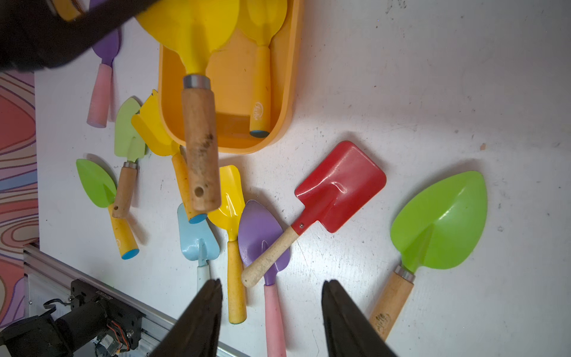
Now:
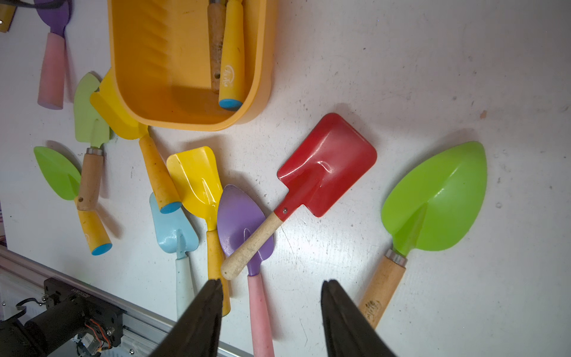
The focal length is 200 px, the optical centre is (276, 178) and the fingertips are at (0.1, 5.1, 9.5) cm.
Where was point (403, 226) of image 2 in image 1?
[411, 245]
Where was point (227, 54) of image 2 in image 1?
[256, 92]
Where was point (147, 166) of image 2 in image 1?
[178, 180]
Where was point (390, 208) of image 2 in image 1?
[398, 227]
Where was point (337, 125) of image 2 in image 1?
[350, 151]
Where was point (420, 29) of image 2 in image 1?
[424, 72]
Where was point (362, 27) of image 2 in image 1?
[372, 69]
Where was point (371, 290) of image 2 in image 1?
[381, 303]
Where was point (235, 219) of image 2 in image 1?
[254, 232]
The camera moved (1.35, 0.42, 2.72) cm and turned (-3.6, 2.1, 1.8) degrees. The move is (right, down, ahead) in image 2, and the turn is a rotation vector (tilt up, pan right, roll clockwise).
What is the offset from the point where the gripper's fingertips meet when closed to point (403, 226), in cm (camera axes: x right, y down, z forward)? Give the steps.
Same point in image 1: (411, 245)
Lens distortion: small
With the camera's turn undone = (411, 245) rotated by (3.6, -2.1, -1.8) degrees = (400, 226)
Disparity in x = 400 - 403 = -3 px, too small to triangulate
Depth: about 20.3 cm
Right of the camera: about 12.9 cm
Down from the camera: about 4.6 cm
Offset = (right, down, depth) - fingertips = (12.9, 4.6, 20.3) - (0.1, 5.1, 9.5) = (12.8, -0.5, 10.8) cm
Between the fingers? no
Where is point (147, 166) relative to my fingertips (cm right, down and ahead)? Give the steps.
Same point in image 1: (178, 180)
Lens distortion: small
With the camera's turn undone = (178, 180) rotated by (3.6, -2.1, -1.8) degrees = (169, 171)
Disparity in x = 169 - 147 = 22 px
Pixels from centre = 169 - 276 = -107 px
Depth = (focal length * move right - pixels from centre * move ahead) / disparity = (200 * 1.35 - (-107) * 2.72) / 22 = (270 - (-291.04)) / 22 = 561.04 / 22 = 25.5 cm
Right of the camera = (x - centre x) * depth / focal length = (147 - 276) * 25.5 / 200 = -16.4 cm
Down from the camera = (y - centre y) * depth / focal length = (166 - 178) * 25.5 / 200 = -1.5 cm
Offset = (right, down, depth) - fingertips = (-16.4, -1.5, 25.5) - (0.1, 5.1, 9.5) = (-16.5, -6.6, 16.0) cm
Between the fingers? no
